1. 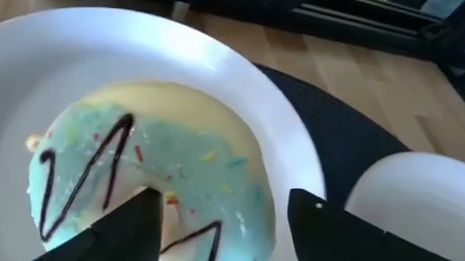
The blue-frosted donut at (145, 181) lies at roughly 3.9 in from the camera.
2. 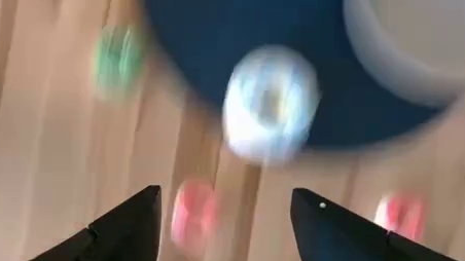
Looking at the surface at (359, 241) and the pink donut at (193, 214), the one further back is the pink donut at (193, 214).
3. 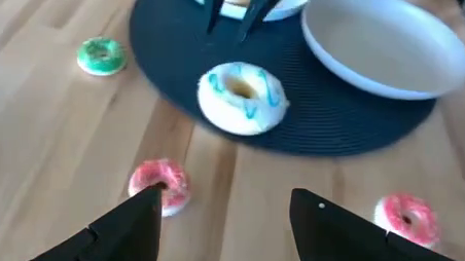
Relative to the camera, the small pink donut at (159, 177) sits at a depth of 10.4 in.
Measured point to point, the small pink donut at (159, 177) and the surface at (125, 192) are 1.2 in apart.
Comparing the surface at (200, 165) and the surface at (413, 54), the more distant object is the surface at (413, 54).
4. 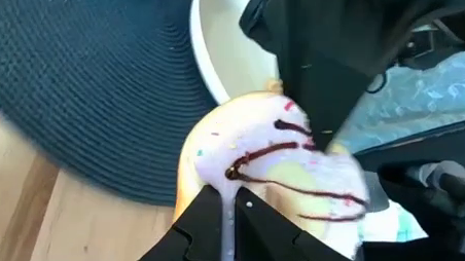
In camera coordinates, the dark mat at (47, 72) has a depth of 8.2 in.
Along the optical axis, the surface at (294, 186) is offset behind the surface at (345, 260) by 2.3 in.
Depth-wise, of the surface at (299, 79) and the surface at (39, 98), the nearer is the surface at (299, 79).
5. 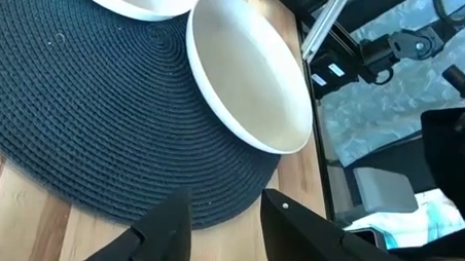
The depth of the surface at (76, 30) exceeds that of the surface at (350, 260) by 7.6 in.
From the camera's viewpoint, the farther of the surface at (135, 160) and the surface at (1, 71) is the surface at (135, 160).
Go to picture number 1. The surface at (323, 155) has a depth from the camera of 8.7 in.
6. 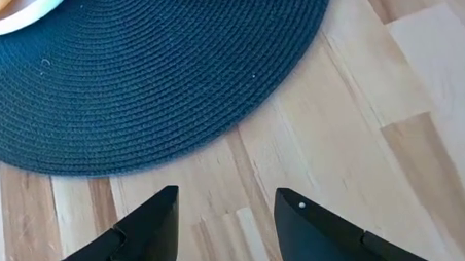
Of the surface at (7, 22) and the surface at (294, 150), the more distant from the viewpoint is the surface at (7, 22).
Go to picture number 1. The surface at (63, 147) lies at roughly 4.0 in from the camera.
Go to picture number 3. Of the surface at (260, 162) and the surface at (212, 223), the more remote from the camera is the surface at (260, 162).
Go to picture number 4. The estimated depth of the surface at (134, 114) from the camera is 10.0 in.
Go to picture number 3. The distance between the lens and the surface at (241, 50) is 15.9 in.
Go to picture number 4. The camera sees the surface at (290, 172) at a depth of 4.9 in.
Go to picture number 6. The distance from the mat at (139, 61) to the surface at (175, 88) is 1.6 in.
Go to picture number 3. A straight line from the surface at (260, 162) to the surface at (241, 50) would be 6.2 in long.
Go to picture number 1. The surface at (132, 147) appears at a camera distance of 4.0 in.
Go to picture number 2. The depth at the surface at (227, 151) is 13.4 in.
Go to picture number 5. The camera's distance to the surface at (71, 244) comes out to 7.6 in.
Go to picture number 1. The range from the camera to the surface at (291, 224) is 4.1 in.
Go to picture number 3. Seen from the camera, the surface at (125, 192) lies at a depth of 10.4 in.
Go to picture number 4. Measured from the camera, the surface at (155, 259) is 2.3 in away.
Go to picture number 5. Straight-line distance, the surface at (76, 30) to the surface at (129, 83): 2.3 in.
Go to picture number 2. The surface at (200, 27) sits 13.5 in from the camera.
